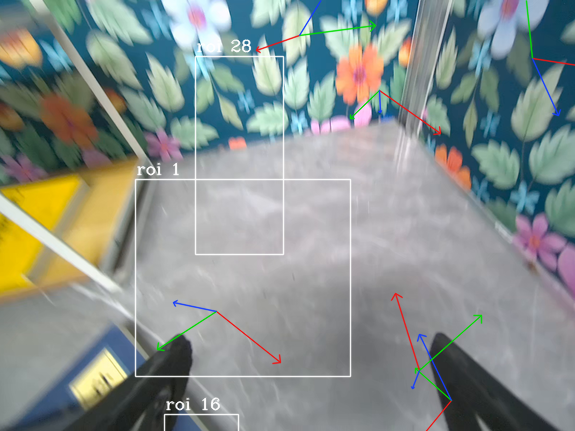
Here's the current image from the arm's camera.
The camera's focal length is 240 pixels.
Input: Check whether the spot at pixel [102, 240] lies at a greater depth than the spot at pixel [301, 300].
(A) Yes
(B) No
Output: A
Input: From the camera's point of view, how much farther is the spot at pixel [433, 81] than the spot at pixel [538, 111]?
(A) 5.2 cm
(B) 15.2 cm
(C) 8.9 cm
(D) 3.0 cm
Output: B
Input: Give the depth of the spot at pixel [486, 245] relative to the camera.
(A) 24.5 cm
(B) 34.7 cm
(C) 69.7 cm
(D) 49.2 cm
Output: A
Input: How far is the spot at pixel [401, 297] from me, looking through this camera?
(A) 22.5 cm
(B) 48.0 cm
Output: A
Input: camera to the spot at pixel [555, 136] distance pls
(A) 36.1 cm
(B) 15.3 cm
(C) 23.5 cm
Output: C
